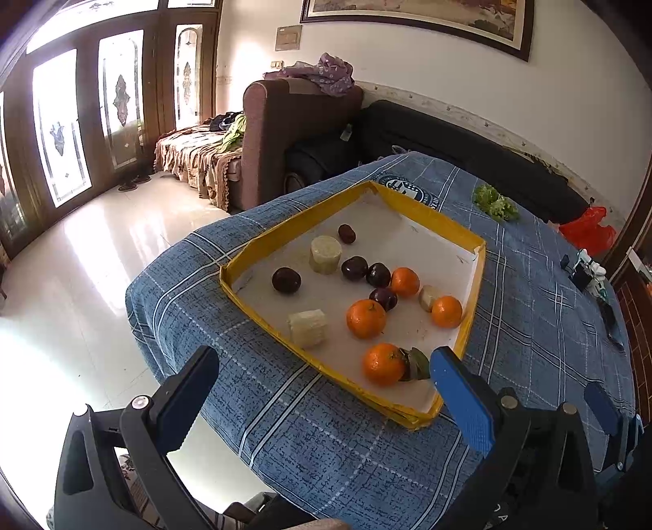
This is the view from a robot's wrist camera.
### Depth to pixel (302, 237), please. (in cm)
32.0 centimeters.

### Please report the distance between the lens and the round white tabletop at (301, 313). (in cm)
I don't see any round white tabletop in this image.

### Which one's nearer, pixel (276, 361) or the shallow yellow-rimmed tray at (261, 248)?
Pixel (276, 361).

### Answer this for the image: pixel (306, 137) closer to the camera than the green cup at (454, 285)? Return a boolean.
I can't answer that: there isn't a green cup in the photo.

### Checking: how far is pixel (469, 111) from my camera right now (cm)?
124.6 centimeters.

